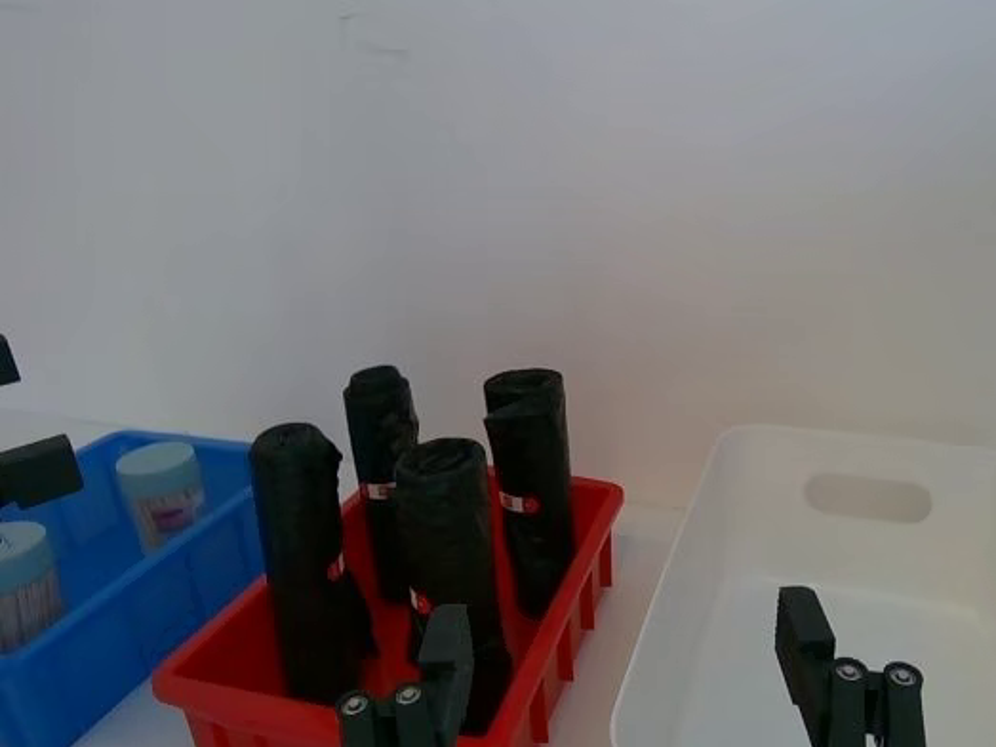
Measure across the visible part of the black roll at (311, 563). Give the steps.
Actual size: about 3.7 cm
Endpoints: (267, 571), (342, 558)
Size in the image = sqrt((342 - 267)^2 + (571 - 558)^2) = 76 px
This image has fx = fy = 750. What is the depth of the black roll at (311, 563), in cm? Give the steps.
Distance from the camera = focal length * actual size / size in the image = 750 * 3.7 / 76 = 36.5 cm
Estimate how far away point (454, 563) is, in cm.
35.5
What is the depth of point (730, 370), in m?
0.559
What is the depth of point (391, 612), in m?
0.489
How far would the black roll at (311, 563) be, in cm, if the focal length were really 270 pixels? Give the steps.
Distance from the camera = focal length * actual size / size in the image = 270 * 3.7 / 76 = 13.1 cm
